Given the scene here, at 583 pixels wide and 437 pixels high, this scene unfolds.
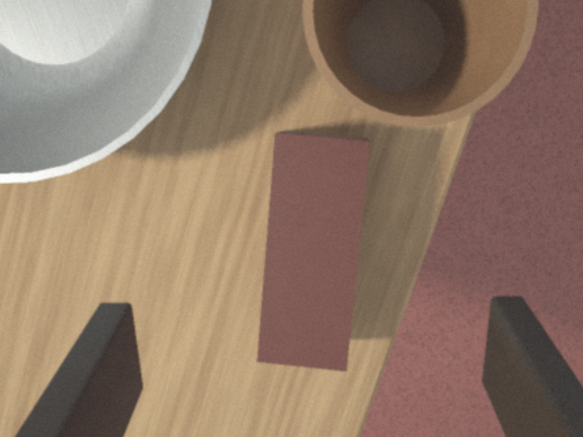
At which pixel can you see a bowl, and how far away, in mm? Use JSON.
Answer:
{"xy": [45, 19], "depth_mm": 253}

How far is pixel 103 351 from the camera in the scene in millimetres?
114

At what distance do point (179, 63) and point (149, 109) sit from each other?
2.0 cm

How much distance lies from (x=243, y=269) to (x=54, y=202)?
0.09 metres

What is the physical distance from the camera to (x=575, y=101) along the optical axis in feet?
3.19

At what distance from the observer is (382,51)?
0.24 m

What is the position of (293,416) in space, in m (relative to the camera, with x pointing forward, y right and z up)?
(0.280, 0.001, -0.094)

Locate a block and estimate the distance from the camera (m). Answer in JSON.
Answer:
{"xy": [313, 249], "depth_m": 0.230}

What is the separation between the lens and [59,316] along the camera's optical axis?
0.28 meters

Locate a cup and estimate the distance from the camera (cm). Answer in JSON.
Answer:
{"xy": [420, 5], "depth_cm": 23.8}

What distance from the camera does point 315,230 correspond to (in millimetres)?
229

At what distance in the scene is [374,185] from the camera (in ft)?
0.84

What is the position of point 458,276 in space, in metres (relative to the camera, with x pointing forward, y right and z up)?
(1.045, 0.304, -0.105)

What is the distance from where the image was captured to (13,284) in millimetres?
281

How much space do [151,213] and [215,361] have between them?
0.08 metres

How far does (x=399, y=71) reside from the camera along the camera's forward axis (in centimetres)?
24.3
